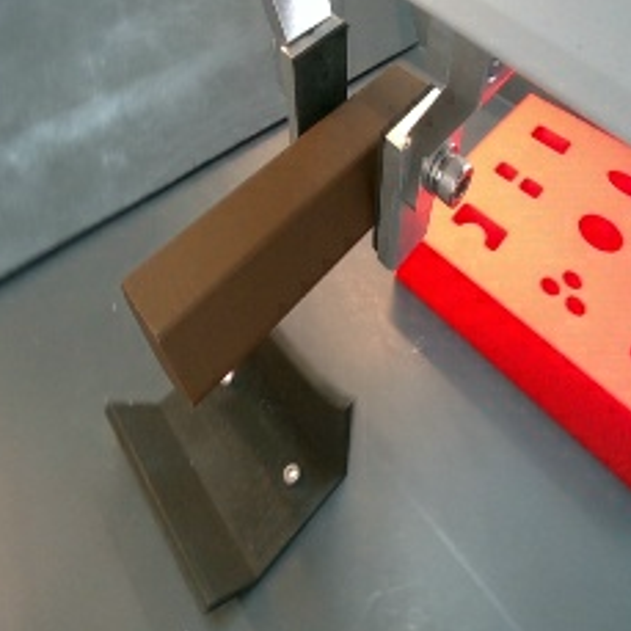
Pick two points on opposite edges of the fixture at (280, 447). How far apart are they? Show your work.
Real size ≈ 12.0 cm
Edges: (152, 510), (351, 414)
Size in pixels = sqrt((351 - 152)^2 + (510 - 414)^2) = 221 px
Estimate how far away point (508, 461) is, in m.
0.303
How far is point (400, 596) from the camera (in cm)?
25.7
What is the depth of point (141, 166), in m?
0.421
